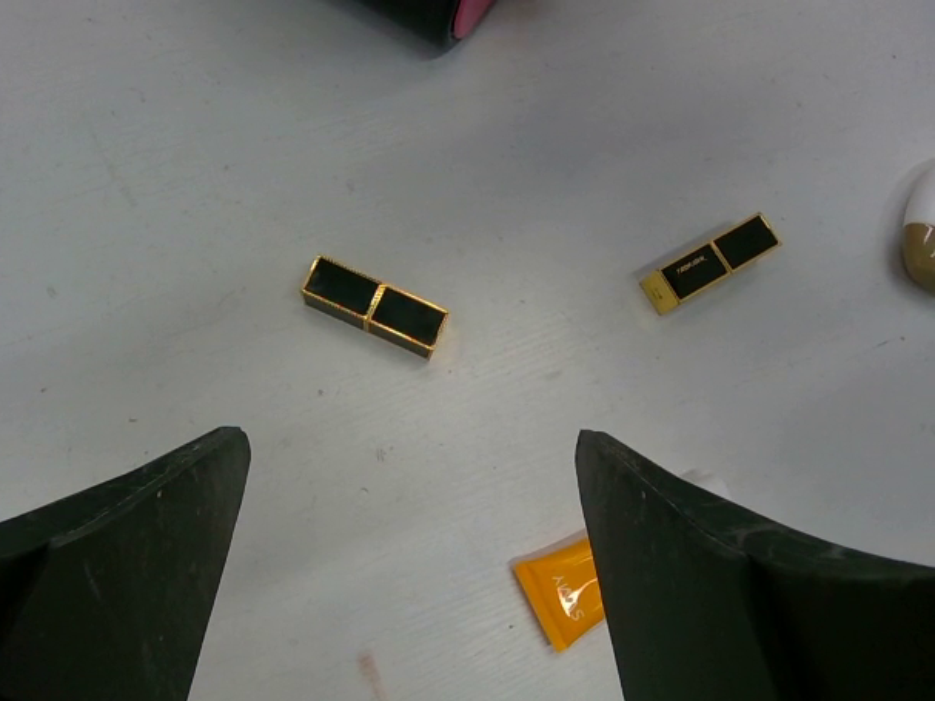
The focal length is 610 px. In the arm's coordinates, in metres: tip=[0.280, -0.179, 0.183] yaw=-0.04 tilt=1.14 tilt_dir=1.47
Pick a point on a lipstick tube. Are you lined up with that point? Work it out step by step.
Lipstick tube: at (373, 305)
Where the gripper would land, going straight down: (382, 489)
Gap right in the picture ≈ -0.007 m
Gap up in the picture ≈ 0.089 m
Picture right, in the arm's axes = (cos(yaw), sin(yaw)) = (cos(-0.04), sin(-0.04)) = (0.999, -0.040)
Picture up, in the arm's axes = (-sin(yaw), cos(yaw)) = (0.040, 0.999)
Move = gap right * picture right + gap up * picture up = -0.007 * (0.999, -0.040) + 0.089 * (0.040, 0.999) = (-0.003, 0.089) m
Goal = tip + move = (0.280, -0.179) + (-0.003, 0.089) = (0.277, -0.090) m
Distance to move = sqrt((-0.003)^2 + 0.089^2) = 0.089 m
Lined up (within 0.02 m)? 0.089 >= 0.02, so no
